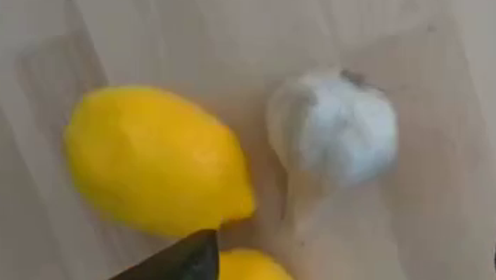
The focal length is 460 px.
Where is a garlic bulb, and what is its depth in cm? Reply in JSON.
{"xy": [330, 113], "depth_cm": 14.8}
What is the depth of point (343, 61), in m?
0.182
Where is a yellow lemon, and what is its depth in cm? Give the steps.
Pixel: (156, 156)
Opposite edges: (73, 178), (237, 140)
Size in the image = sqrt((237 - 73)^2 + (178 - 140)^2) = 168 px
Actual size: about 5.7 cm
Depth = focal length * actual size / size in the image = 460 * 5.7 / 168 = 15.6 cm
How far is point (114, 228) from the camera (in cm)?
19.7
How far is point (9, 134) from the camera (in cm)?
19.1
